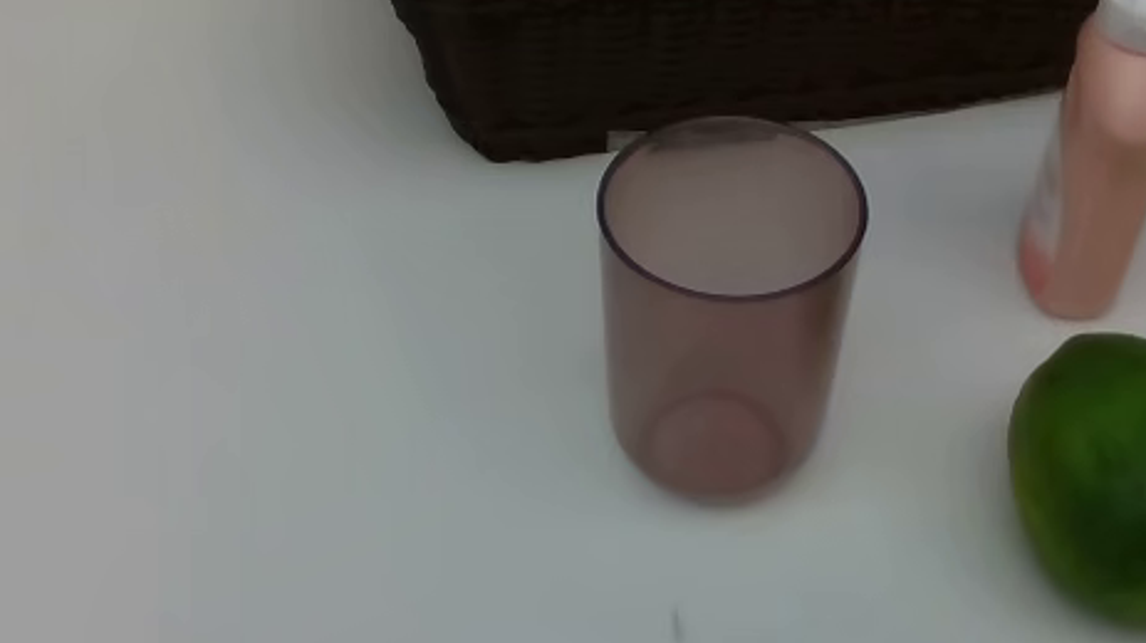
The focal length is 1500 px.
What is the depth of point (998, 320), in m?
0.515
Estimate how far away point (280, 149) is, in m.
0.575
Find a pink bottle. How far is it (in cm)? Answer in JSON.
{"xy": [1132, 80], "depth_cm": 43.7}
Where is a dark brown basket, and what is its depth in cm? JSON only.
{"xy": [582, 1], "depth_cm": 49.7}
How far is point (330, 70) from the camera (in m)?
0.606
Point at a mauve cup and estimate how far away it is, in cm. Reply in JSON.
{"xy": [731, 221], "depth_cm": 43.6}
